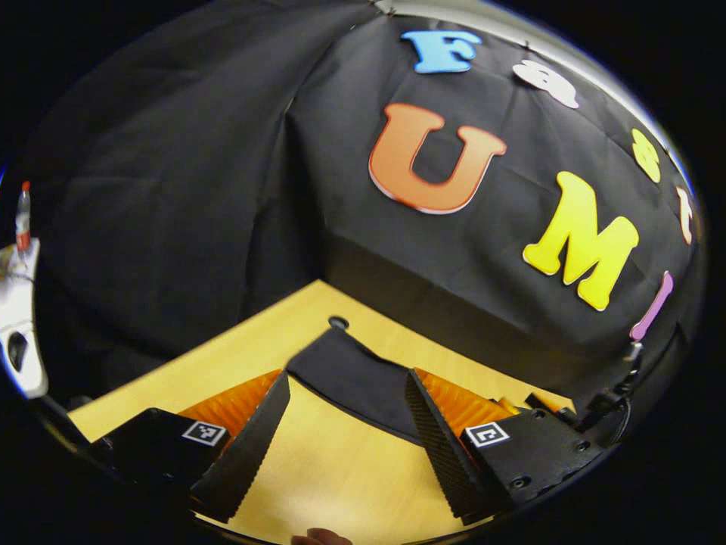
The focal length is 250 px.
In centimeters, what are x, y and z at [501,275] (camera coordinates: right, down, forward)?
(33.1, 0.8, 51.4)

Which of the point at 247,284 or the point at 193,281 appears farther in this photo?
the point at 247,284

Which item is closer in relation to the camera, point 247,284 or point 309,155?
point 309,155

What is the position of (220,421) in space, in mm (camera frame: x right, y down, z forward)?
(-61, 73, 72)

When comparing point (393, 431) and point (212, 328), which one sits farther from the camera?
point (212, 328)

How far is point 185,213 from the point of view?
492 millimetres

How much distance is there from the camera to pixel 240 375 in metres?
0.322

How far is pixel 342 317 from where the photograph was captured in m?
0.602

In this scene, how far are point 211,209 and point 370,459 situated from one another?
724 mm

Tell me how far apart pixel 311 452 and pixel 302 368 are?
0.176m

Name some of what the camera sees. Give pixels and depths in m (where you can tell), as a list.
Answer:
- table (333, 477)
- jeans (355, 378): 0.412 m

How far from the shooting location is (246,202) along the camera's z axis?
2.013ft

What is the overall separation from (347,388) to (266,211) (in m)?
0.581

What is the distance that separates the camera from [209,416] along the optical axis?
73mm

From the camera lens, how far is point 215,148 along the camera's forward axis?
17.89 inches

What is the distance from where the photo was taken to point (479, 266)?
529 mm

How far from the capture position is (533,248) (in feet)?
1.540

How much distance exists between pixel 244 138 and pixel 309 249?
16.45 inches
